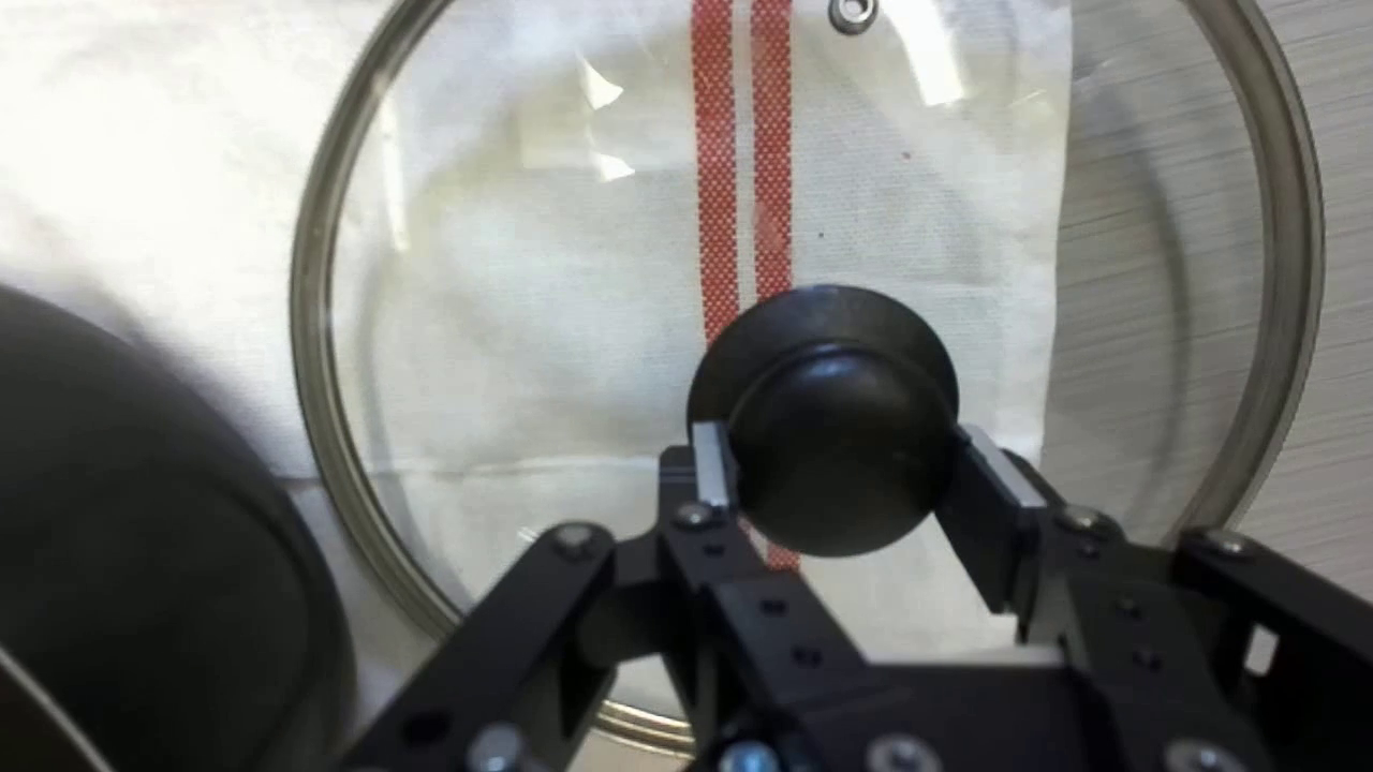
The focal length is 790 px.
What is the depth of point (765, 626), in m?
0.093
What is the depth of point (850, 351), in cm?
15.6
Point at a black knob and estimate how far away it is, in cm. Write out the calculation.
Position in the image: (827, 384)
Opposite edges: (766, 302), (906, 532)
Size in pixels = √((906 − 766)² + (532 − 302)²) = 269 px
Real size ≈ 5.6 cm
Depth = focal length × real size / size in pixels = 790 × 5.6 / 269 = 16.4 cm
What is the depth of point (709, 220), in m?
0.214
